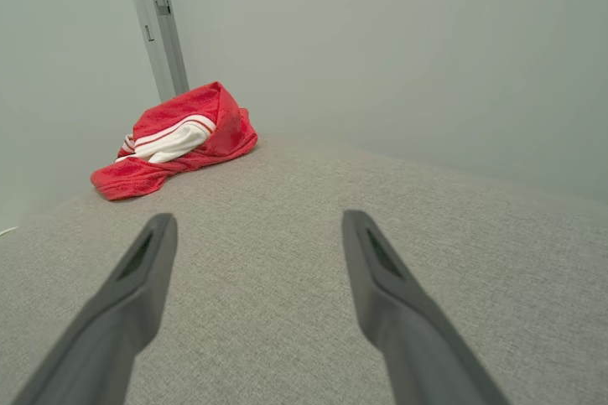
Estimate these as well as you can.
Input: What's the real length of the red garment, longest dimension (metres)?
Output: I'd guess 0.196 meters.
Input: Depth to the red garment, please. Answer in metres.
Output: Somewhere near 0.484 meters.
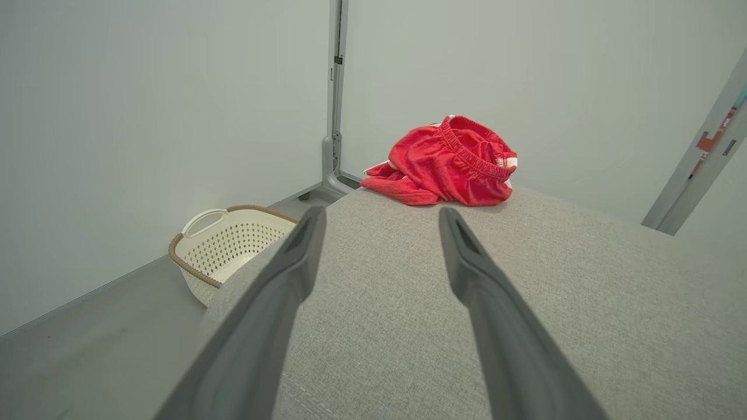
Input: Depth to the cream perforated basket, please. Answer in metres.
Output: Somewhere near 0.717 meters.
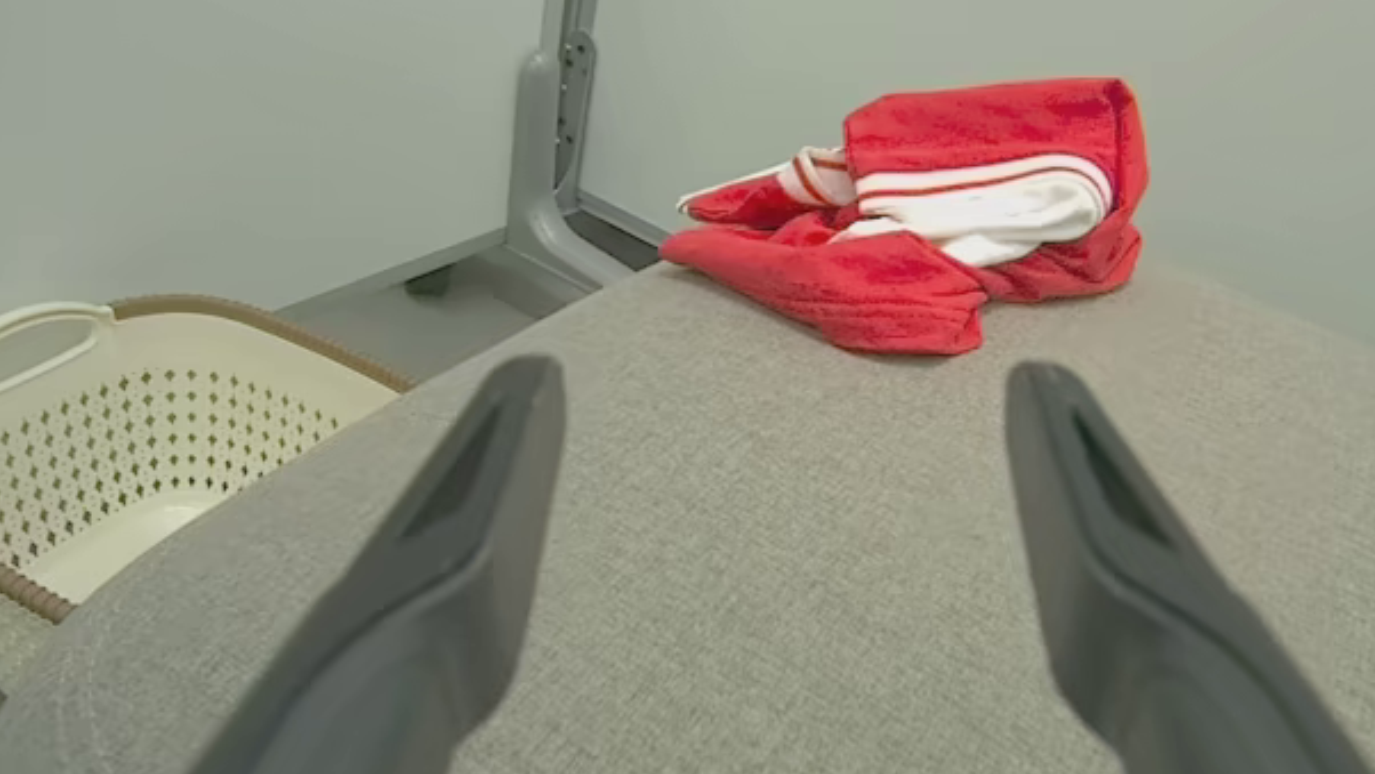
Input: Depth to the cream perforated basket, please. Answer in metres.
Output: Somewhere near 0.700 meters.
